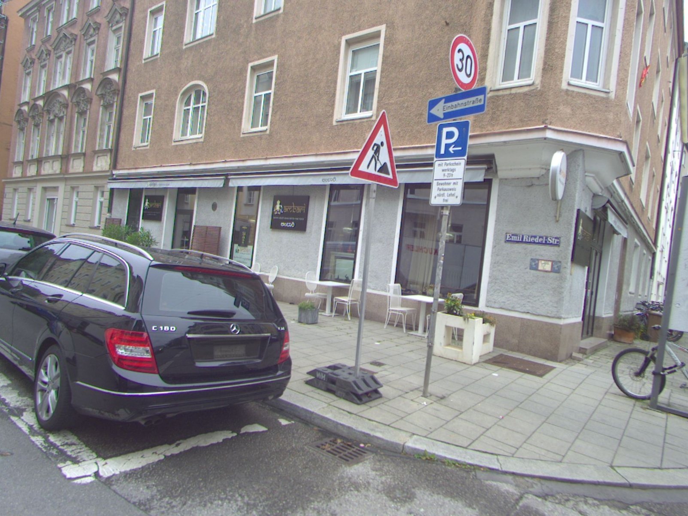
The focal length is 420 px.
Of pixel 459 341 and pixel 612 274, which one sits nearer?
pixel 459 341

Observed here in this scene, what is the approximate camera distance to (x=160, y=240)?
16.1 metres

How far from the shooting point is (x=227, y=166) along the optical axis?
1353cm

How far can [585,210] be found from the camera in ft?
25.3

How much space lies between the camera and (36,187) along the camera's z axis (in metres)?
24.9

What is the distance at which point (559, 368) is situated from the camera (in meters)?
6.71

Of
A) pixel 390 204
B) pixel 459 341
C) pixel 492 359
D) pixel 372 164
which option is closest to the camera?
pixel 372 164

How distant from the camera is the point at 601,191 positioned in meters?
8.40

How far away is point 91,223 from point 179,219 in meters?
6.44

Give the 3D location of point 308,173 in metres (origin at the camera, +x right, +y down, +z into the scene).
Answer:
(-0.89, -2.09, 11.02)

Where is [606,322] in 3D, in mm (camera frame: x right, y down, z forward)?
(7390, 1755, 11416)

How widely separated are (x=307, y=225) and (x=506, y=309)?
5638mm

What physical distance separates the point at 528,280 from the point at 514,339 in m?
1.10

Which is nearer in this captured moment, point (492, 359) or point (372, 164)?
point (372, 164)

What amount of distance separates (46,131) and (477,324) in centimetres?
2630

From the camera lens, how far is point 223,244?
1363 cm

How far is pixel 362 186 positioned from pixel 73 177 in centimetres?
1748

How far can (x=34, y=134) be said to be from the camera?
25.9 metres

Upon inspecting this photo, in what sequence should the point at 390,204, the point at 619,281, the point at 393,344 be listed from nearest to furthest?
1. the point at 393,344
2. the point at 390,204
3. the point at 619,281

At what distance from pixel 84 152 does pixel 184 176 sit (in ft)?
29.1

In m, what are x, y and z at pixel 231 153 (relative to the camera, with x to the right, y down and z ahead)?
(-3.49, -3.14, 13.69)

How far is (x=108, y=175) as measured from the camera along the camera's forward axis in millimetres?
19200

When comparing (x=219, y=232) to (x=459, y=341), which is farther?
(x=219, y=232)
